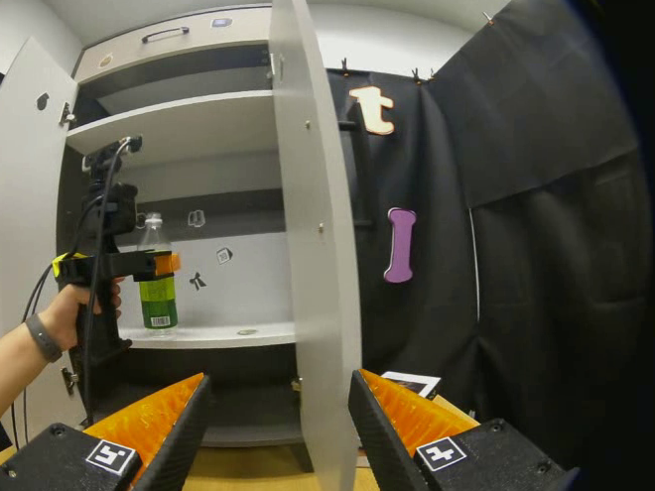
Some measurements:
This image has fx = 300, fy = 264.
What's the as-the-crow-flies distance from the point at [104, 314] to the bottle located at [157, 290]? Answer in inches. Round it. A straight line from the point at [104, 314] to the bottle located at [157, 290] would be 8 inches long.
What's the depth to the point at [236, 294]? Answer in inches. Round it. The picture puts the point at [236, 294] at a depth of 27 inches.
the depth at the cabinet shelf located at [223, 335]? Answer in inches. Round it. The cabinet shelf located at [223, 335] appears at a camera distance of 18 inches.
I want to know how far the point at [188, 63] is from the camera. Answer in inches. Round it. In camera coordinates, the point at [188, 63] has a depth of 18 inches.
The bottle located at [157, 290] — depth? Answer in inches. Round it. The bottle located at [157, 290] lies at roughly 18 inches from the camera.
